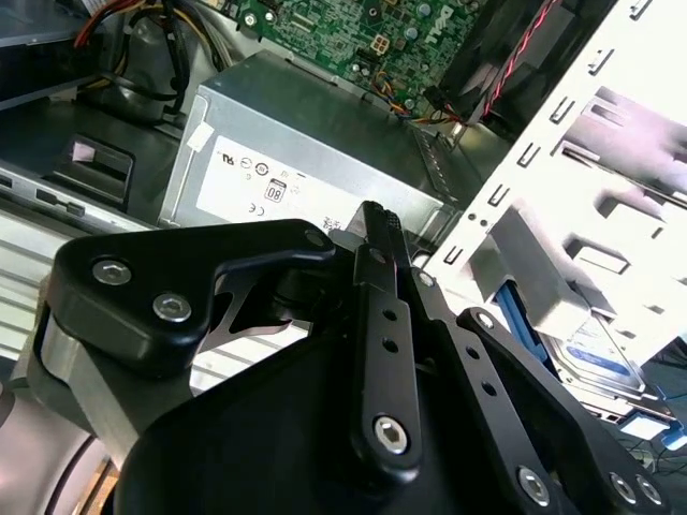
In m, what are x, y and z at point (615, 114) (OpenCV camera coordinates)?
(0.215, -0.111, 0.331)

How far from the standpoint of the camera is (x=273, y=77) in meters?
0.263

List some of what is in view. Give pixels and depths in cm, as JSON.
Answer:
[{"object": "disk", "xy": [601, 359], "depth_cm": 32.8}]

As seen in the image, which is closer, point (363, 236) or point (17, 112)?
point (363, 236)

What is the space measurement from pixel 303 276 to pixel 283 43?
25.6 cm

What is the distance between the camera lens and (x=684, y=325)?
457mm

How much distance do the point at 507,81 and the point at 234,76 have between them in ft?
0.450

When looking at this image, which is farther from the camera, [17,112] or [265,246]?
[17,112]

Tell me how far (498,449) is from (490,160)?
18.5 centimetres

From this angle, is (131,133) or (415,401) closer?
(415,401)

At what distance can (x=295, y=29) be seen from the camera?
303mm

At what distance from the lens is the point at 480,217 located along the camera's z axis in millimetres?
205

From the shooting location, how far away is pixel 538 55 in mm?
179

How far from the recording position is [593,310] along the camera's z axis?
15.58 inches

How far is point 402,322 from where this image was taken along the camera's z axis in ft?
0.301

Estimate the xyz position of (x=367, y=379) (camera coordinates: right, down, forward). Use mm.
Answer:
(4, 21, 71)

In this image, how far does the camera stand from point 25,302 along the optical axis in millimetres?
466

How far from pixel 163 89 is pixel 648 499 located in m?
0.372
